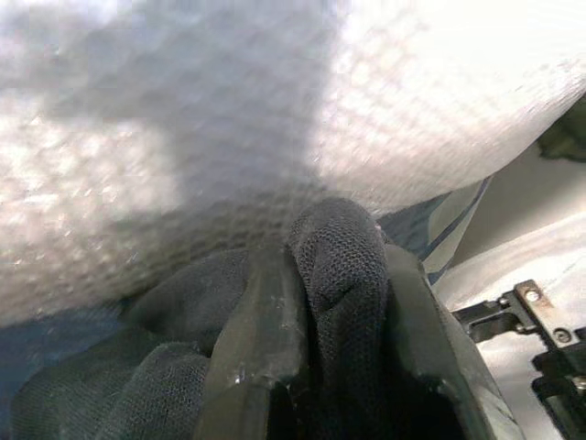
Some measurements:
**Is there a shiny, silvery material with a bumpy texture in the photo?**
Yes, there is a shiny, silvery material with a bumpy texture.

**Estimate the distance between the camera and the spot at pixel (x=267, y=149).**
11.7 cm

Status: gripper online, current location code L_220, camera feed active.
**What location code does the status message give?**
The location code given is L_220.

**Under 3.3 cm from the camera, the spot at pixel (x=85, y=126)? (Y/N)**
N

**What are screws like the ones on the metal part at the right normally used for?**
Fastening parts together

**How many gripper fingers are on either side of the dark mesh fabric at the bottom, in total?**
Two fingers

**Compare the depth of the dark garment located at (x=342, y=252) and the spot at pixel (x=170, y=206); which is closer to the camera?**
the dark garment located at (x=342, y=252)

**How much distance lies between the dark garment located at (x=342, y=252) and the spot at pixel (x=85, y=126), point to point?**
6.3 cm

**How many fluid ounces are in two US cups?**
There are 16 US fluid ounces in two US cups.

